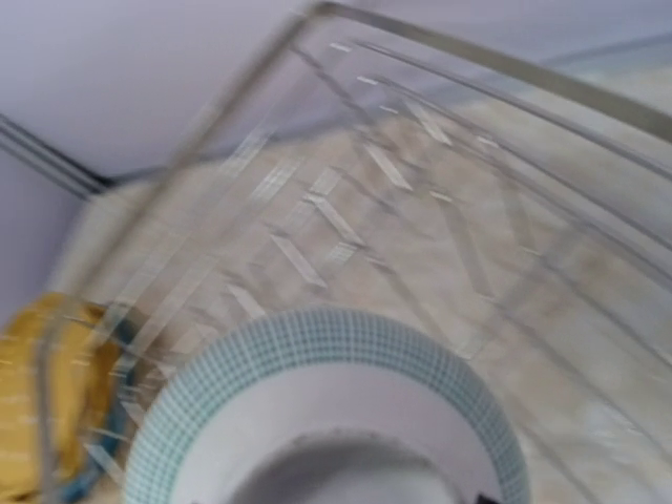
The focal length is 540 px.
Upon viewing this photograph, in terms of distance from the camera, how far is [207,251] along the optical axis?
1.549 ft

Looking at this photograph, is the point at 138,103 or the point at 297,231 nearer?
the point at 297,231

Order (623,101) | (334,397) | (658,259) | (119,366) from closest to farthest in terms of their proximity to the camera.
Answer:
1. (334,397)
2. (623,101)
3. (658,259)
4. (119,366)

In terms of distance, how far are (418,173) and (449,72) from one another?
78mm

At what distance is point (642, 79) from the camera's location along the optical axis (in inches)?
10.73

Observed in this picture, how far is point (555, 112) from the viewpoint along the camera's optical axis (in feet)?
0.980

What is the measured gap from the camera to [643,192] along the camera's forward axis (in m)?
0.245

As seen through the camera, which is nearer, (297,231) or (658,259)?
(658,259)

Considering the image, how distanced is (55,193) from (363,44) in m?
0.590

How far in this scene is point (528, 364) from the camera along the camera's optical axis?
9.62 inches

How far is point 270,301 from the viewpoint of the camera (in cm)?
38.5

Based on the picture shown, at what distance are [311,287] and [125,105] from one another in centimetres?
34.6

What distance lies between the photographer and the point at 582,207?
26.5cm

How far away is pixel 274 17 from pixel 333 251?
0.597 ft

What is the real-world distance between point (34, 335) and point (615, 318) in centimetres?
48.5

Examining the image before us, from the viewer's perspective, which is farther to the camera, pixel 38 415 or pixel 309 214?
pixel 309 214

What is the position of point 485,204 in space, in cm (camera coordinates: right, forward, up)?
(9.0, 30.5, 2.8)

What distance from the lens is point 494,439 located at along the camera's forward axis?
115 mm

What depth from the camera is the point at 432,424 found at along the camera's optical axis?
0.345 feet

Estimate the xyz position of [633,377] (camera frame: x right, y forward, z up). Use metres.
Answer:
(0.131, 0.210, -0.054)

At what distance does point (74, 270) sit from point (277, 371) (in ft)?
2.104

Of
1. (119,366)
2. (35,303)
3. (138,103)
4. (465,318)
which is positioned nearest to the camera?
(465,318)

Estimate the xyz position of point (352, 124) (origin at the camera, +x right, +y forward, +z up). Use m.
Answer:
(0.017, 0.426, 0.103)
